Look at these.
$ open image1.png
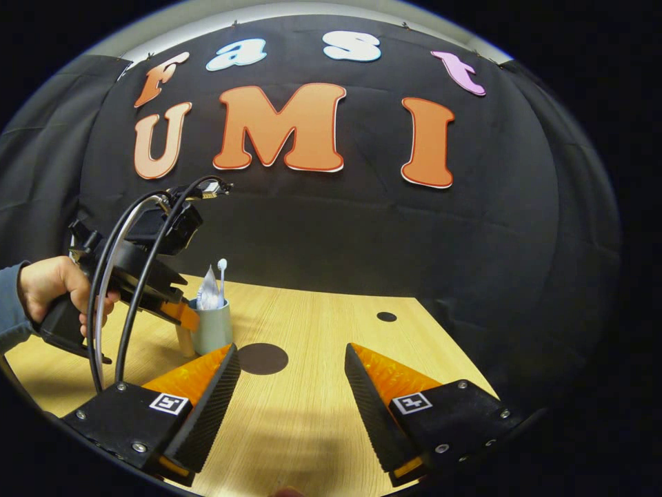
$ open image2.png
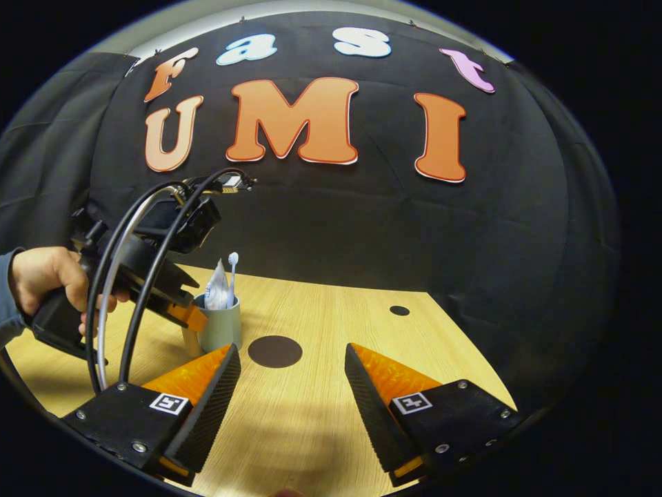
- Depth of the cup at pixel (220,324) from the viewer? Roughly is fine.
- 278 mm
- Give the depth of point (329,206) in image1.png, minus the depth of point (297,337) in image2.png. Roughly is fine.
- 215 mm
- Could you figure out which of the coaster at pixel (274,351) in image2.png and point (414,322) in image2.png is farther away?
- Point (414,322) in image2.png
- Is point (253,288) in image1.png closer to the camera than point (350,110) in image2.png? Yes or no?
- No
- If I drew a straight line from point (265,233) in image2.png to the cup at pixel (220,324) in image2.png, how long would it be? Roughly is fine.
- 423 mm
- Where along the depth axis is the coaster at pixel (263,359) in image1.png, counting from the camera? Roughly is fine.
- 324 mm
